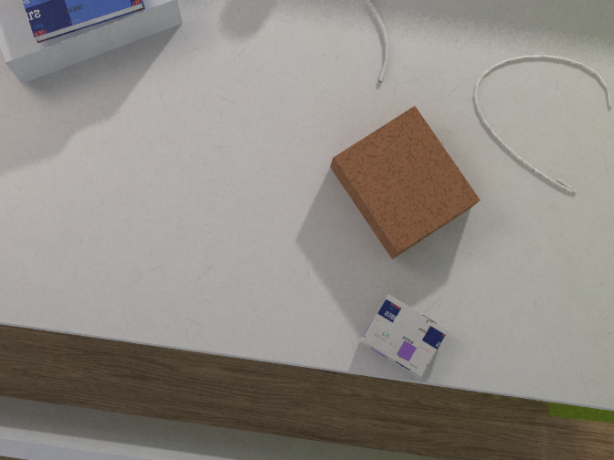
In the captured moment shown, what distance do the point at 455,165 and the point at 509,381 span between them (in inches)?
11.58

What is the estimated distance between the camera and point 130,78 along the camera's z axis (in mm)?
1333

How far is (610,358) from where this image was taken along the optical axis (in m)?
1.303

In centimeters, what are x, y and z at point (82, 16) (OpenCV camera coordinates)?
(-28.6, -27.2, 123.1)

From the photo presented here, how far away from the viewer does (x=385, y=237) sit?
49.92 inches

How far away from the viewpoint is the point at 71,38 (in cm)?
124.9

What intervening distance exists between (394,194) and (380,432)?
1034mm

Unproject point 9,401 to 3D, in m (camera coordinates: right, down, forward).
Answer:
(-0.613, 0.353, 1.985)

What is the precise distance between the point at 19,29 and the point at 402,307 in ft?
2.014

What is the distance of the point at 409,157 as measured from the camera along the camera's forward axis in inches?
50.15

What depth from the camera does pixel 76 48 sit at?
1285 mm

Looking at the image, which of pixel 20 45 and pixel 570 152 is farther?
pixel 570 152

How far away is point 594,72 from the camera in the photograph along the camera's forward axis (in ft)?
4.466

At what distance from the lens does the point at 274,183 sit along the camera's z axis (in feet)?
4.328

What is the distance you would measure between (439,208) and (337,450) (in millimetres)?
791
